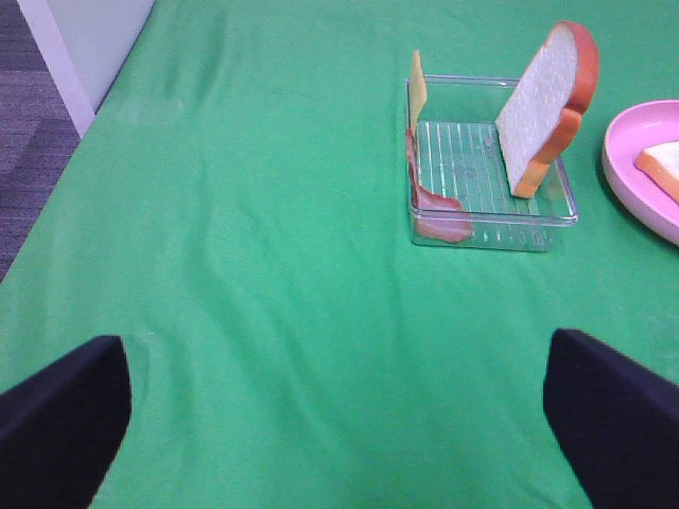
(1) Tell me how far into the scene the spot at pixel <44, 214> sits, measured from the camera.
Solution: ~0.477 m
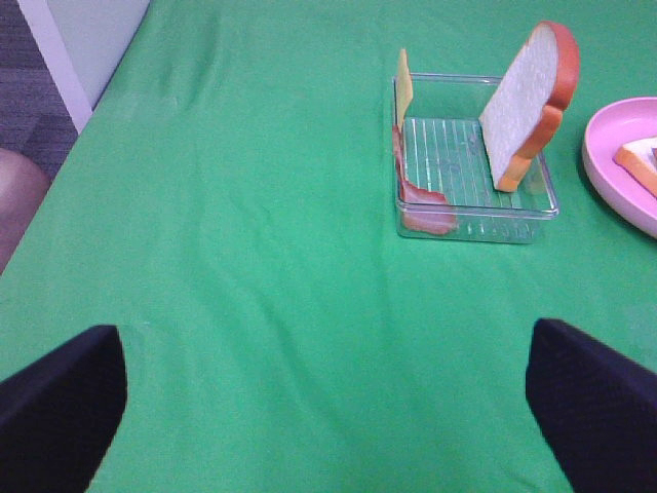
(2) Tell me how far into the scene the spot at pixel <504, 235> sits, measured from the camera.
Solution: ~0.460 m
